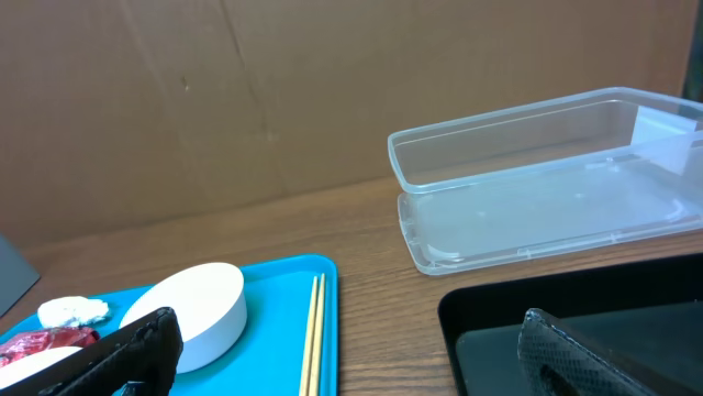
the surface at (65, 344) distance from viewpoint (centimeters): 37
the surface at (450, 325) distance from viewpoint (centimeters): 30
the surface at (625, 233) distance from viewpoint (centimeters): 36
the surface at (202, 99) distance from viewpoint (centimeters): 58
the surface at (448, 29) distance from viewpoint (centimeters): 53
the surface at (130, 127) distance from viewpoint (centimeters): 60
